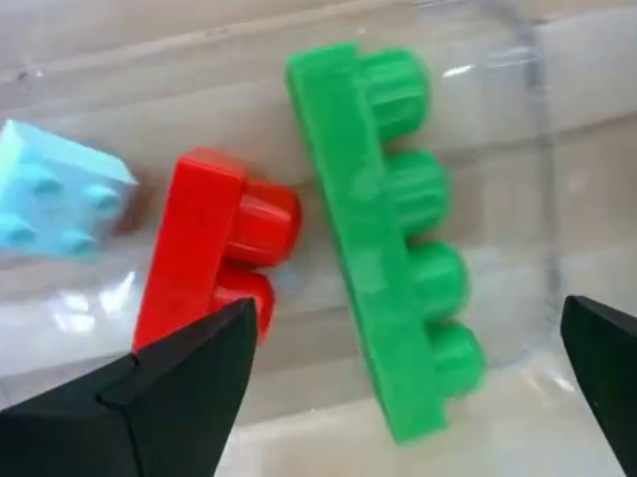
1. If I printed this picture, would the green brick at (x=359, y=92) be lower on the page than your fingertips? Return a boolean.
False.
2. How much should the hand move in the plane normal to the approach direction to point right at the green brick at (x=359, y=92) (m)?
To line the gripper up with the green brick at (x=359, y=92) in its own frame, it should move 0.014 meters left and 0.052 meters up.
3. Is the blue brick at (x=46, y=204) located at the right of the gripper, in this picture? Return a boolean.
False
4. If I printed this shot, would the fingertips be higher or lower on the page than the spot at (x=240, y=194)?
In the shot, the fingertips appear lower than the spot at (x=240, y=194).
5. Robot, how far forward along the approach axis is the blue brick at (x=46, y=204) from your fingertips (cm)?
Something like 2.5 centimeters.
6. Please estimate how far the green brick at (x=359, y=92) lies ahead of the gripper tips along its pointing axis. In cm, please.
About 3.2 centimeters, forward only.
